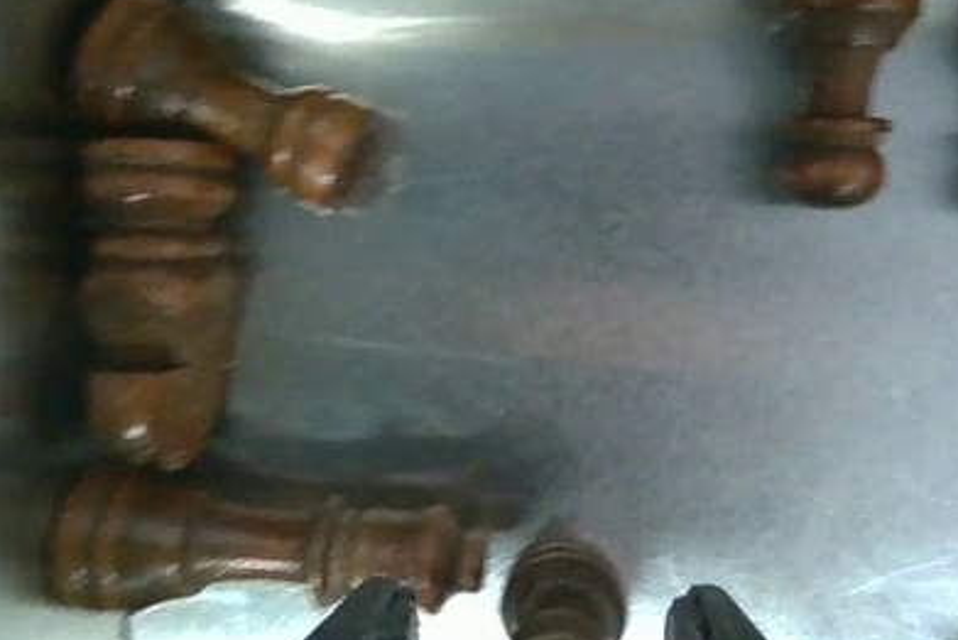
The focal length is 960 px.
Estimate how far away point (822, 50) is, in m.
0.103
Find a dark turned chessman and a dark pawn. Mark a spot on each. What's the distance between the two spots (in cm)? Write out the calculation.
Dark turned chessman: pixel (150, 67), depth ≈ 10.3 cm
Dark pawn: pixel (564, 606), depth ≈ 10.9 cm
Gap in the image plane ≈ 7.5 cm
Depth gap = 10.9 − 10.3 = 0.6 cm
Distance = √(gap in the image plane² + depth gap²) = √(7.5² + 0.6²) = 7.5 cm
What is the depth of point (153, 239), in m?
0.107
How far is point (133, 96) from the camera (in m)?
0.103
